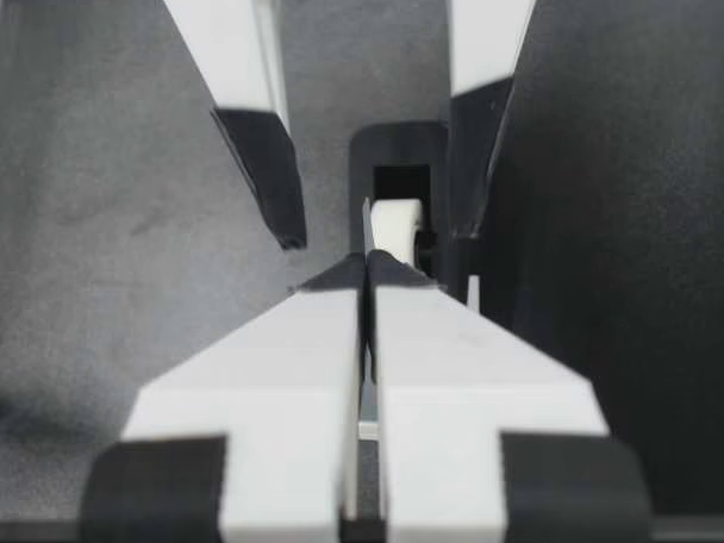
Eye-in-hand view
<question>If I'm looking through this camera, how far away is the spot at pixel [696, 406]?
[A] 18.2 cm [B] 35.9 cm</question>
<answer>B</answer>
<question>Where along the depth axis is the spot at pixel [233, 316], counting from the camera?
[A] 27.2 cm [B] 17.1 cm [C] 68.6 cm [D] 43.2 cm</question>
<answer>D</answer>
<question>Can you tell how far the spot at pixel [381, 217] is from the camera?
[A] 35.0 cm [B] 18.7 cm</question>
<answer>A</answer>
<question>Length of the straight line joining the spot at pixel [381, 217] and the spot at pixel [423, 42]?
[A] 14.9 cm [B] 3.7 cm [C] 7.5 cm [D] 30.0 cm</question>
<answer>A</answer>
